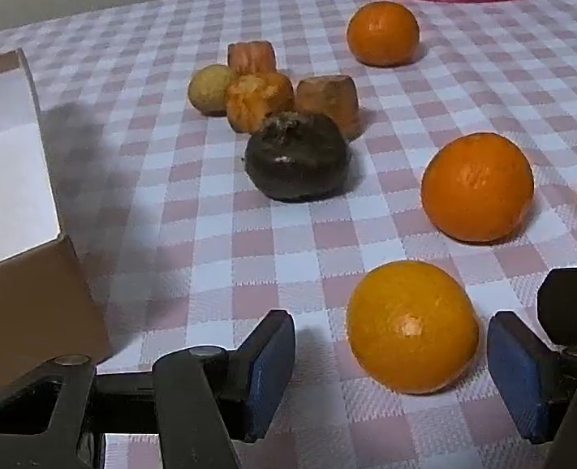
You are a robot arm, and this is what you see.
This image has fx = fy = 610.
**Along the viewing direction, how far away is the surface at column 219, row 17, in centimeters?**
Roughly 45.6 centimeters

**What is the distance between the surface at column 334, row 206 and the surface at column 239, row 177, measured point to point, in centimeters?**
Roughly 4.9 centimeters

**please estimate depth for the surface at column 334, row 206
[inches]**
Roughly 9.2 inches

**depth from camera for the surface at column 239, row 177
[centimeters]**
Roughly 26.1 centimeters

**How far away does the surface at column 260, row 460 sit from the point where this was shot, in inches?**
Roughly 5.9 inches

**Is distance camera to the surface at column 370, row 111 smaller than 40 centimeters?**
Yep

